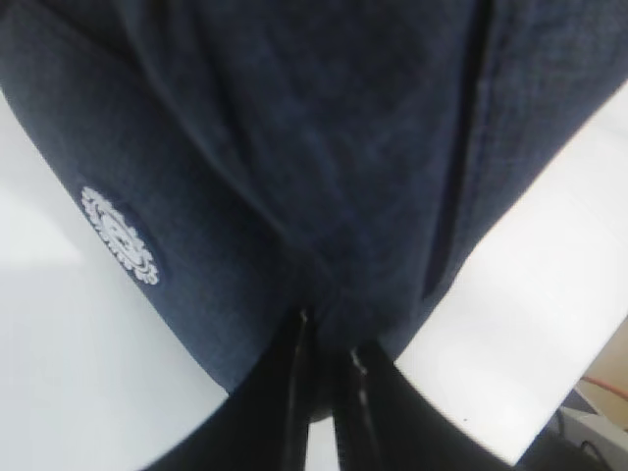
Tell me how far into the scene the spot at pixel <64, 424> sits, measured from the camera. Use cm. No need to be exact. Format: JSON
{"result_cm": 19}
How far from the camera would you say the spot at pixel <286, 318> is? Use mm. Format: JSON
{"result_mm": 119}
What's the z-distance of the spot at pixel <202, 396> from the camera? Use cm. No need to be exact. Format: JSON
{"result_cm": 19}
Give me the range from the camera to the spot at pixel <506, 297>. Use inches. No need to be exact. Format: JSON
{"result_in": 8}
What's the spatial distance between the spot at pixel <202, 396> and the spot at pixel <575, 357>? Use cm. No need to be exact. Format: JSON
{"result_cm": 16}
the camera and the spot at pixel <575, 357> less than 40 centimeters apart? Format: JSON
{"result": true}
